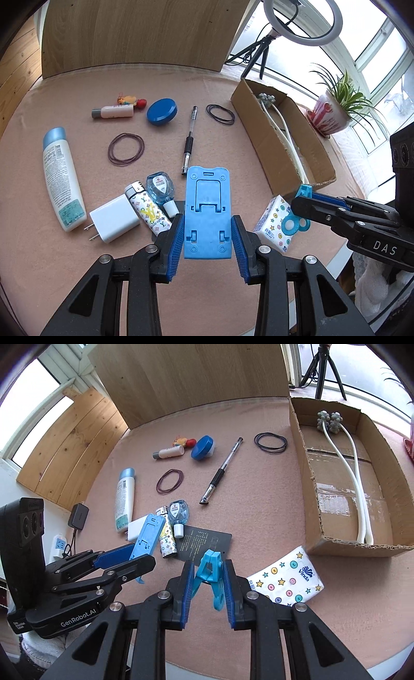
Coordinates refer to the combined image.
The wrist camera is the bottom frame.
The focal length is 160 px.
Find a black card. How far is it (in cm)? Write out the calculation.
Position in the image: (204, 544)
Edges: (198, 565), (205, 529)
Size in the image = sqrt((205 - 198)^2 + (565 - 529)^2) = 37 px
True size: about 4.9 cm
Distance = focal length * true size / size in the image = 160 * 4.9 / 37 = 21.2 cm
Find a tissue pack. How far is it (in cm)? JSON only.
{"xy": [287, 581], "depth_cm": 13.4}
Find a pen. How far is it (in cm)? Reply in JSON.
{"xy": [222, 470], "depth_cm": 23.6}
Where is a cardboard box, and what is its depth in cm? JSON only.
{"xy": [344, 509], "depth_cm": 15.4}
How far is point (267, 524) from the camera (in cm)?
19.1
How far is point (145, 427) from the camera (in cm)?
43.5
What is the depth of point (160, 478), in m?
0.287
